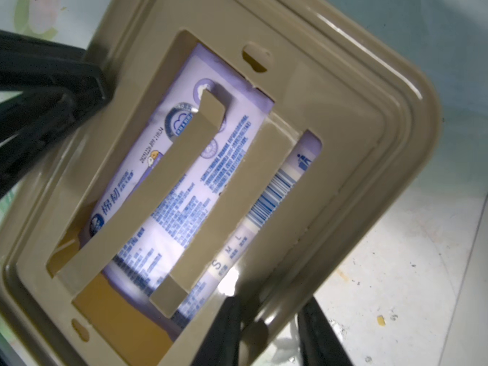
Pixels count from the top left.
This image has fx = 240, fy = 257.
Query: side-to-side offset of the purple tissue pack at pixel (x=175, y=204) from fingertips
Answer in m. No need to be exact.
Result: 0.04m to the left
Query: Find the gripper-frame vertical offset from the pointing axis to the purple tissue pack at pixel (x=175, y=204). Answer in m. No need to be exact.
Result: 0.02m up
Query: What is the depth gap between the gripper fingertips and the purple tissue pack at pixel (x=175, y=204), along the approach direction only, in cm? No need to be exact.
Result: 3cm
